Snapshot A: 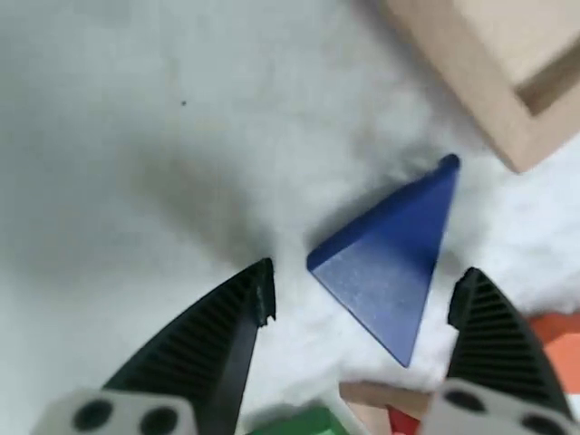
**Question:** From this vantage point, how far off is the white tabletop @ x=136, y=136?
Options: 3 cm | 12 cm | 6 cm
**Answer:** 12 cm

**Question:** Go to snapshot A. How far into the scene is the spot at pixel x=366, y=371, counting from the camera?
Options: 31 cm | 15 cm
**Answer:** 15 cm

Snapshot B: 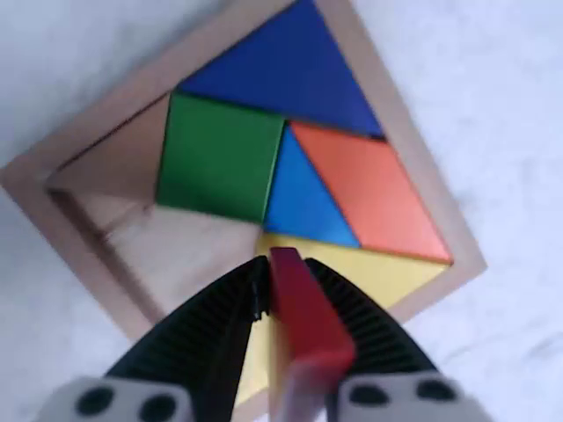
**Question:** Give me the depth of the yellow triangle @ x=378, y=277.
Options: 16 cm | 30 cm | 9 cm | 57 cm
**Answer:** 16 cm

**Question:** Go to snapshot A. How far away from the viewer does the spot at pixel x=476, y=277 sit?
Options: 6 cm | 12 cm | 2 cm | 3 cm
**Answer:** 12 cm

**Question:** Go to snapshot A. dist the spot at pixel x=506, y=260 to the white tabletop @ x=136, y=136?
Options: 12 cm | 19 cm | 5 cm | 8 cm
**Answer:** 12 cm

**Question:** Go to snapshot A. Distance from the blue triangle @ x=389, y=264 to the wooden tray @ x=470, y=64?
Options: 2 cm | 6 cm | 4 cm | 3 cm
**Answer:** 6 cm

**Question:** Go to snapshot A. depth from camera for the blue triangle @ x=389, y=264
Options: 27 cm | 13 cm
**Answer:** 13 cm

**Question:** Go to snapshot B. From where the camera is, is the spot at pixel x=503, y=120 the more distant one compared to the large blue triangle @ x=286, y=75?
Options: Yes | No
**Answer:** Yes

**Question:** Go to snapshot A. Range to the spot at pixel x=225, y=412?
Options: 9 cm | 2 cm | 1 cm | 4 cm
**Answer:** 9 cm

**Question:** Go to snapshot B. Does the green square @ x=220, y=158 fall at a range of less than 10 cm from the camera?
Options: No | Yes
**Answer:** No

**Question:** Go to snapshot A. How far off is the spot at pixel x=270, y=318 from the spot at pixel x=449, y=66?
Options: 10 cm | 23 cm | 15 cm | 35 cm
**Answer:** 10 cm

